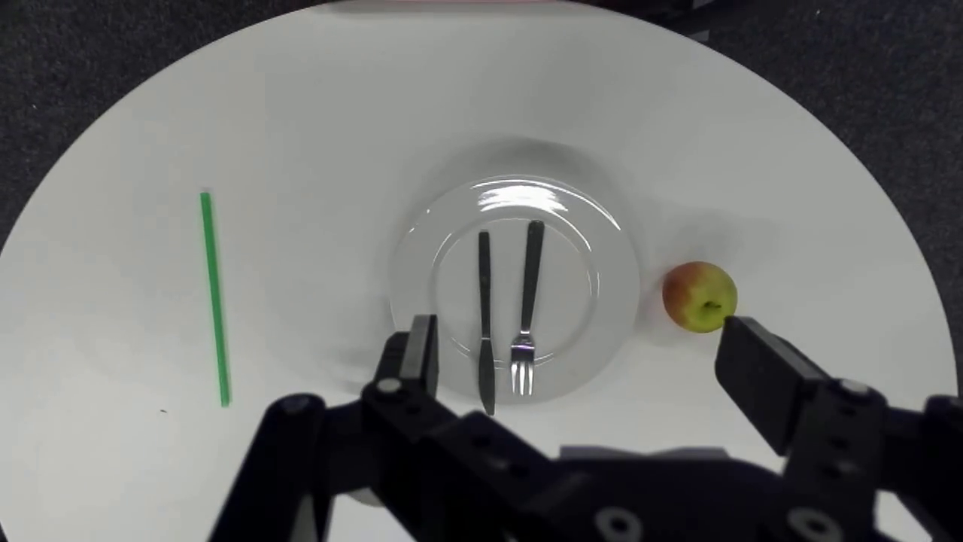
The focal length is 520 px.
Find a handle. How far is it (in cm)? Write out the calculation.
Pixel: (536, 226)
Endpoints: (525, 334), (536, 220)
Size in pixels = √((536 − 525)² + (334 − 220)²) = 115 px
Actual size ≈ 12.0 cm
Distance from the camera = focal length × actual size ÷ size in pixels = 520 × 12.0 ÷ 115 = 54.3 cm
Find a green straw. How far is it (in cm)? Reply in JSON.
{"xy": [205, 194], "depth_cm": 52.2}
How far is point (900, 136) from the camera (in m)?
1.170
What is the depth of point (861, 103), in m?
1.150
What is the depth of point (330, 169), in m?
0.512
